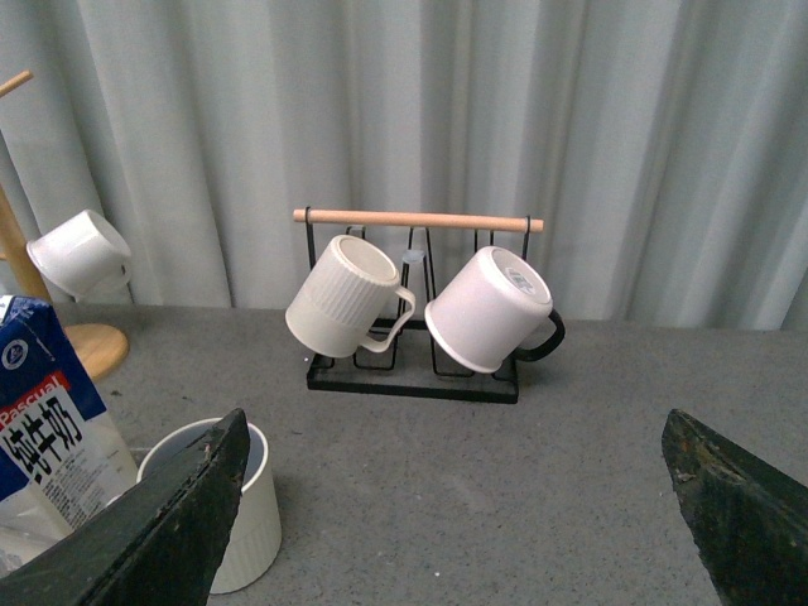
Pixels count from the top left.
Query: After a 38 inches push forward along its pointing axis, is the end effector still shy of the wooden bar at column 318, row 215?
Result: no
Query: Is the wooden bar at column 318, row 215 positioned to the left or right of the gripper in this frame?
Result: left
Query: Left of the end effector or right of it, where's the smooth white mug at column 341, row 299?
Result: left
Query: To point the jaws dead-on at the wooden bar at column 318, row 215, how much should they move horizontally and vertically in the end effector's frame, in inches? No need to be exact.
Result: 4 left / 4 down
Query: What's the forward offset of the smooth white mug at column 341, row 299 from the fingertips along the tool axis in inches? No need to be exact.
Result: 13
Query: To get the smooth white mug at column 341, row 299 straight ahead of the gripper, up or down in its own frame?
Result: down
